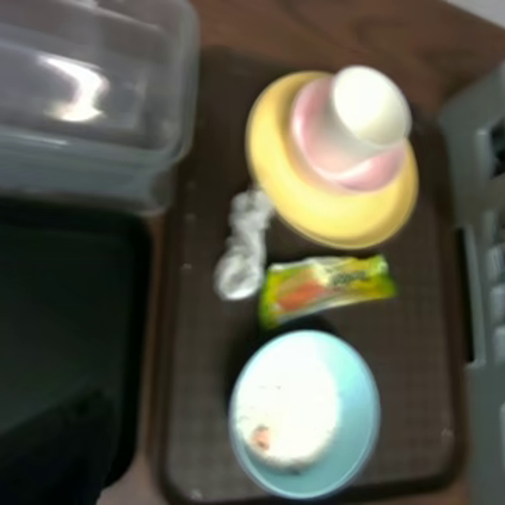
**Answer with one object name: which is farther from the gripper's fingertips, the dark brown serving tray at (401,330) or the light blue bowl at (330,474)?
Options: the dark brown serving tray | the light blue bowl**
the dark brown serving tray

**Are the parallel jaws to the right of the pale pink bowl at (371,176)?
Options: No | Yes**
No

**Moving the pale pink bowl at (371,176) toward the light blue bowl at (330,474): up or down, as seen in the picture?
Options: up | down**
down

